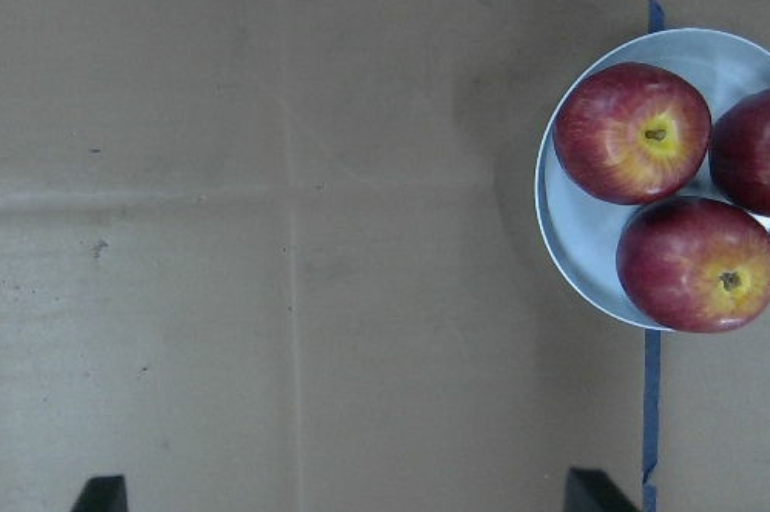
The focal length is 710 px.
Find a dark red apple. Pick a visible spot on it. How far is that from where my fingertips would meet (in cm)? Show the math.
Where the fingertips would meet: pixel (343, 494), depth ≈ 16.0 cm
Dark red apple: pixel (746, 131), depth ≈ 39.7 cm
Forward = object depth - fingertip depth = 39.7 - 16.0 = 23.7 cm
Right of the fingertips ≈ 24.2 cm
Down from the fingertips ≈ -11.3 cm
Distance = √(forward² + right² + down²) = √(23.7² + 24.2² + (-11.3)²) = 35.7 cm
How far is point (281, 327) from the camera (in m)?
0.453
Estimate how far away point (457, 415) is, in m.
0.461
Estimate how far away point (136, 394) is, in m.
0.454
